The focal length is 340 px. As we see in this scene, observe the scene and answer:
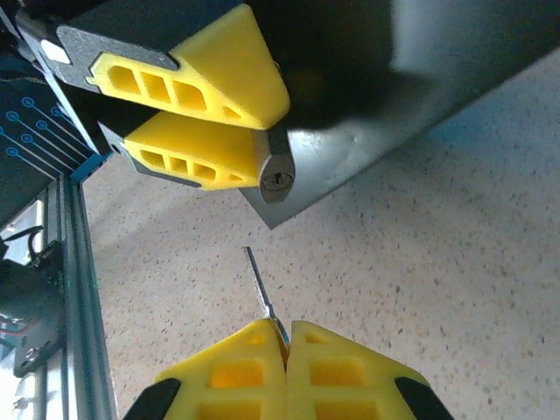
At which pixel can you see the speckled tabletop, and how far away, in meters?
[421, 281], 0.240 meters

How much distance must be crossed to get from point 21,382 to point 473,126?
0.54 meters

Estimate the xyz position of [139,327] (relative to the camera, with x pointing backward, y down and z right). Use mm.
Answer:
(-347, 116, -144)

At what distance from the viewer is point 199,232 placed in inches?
15.05

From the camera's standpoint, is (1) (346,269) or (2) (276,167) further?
(1) (346,269)

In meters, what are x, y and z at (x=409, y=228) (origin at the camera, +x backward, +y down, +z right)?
(-0.265, 0.012, 0.100)

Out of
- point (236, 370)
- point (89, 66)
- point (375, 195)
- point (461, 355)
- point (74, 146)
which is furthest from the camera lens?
point (74, 146)

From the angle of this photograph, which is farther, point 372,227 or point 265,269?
point 265,269

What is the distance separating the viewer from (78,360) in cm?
36.6

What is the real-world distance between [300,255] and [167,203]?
0.733ft

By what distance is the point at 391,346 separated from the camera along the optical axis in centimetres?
22.6

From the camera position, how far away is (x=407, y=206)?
0.28m

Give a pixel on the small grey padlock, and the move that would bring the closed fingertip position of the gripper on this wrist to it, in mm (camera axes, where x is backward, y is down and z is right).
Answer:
(276, 178), offset (-31, -47, -3)

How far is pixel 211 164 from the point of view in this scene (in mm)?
142

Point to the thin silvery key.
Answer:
(261,289)

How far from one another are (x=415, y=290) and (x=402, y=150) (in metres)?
0.13

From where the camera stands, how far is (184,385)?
0.06 m

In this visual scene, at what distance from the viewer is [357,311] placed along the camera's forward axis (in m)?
0.25

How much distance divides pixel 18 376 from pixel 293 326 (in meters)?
0.45

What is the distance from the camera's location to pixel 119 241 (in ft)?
1.48
